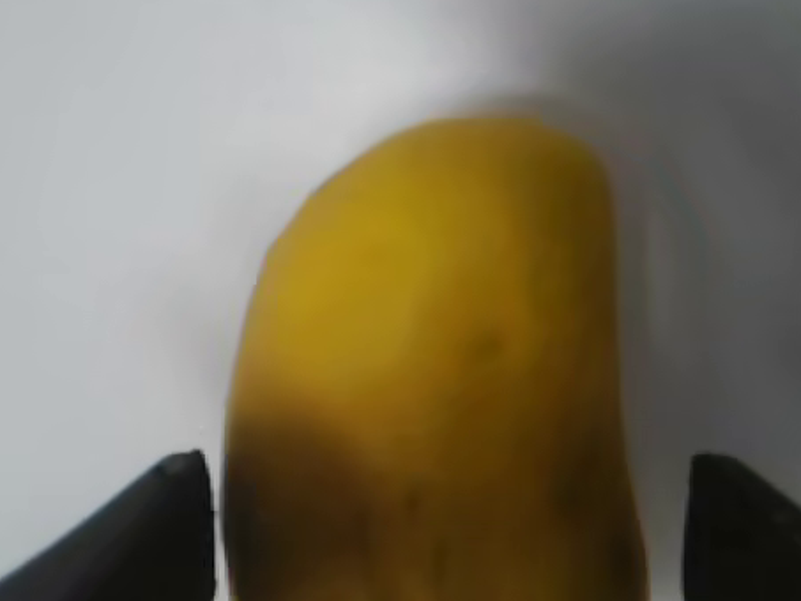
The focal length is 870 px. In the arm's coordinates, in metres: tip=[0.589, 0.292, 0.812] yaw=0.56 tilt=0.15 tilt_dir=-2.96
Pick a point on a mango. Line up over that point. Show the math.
Mango: pixel (435, 455)
Spot straight below the gripper: (446, 540)
Offset right in the image ≈ -0.001 m
Offset up in the image ≈ 0.017 m
Image right, in the arm's axes = (cos(yaw), sin(yaw)) = (cos(0.56), sin(0.56)) = (0.847, 0.531)
Image up, in the arm's axes = (-sin(yaw), cos(yaw)) = (-0.531, 0.847)
Move = offset right · image right + offset up · image up = -0.001 · (0.847, 0.531) + 0.017 · (-0.531, 0.847) = (-0.010, 0.014) m
New position = tip + move = (0.589, 0.292) + (-0.010, 0.014) = (0.579, 0.306) m
Length of the move = √((-0.010)² + 0.014²) = 0.017 m
Lined up before the move (within 0.02 m)? 0.017 < 0.02, so yes
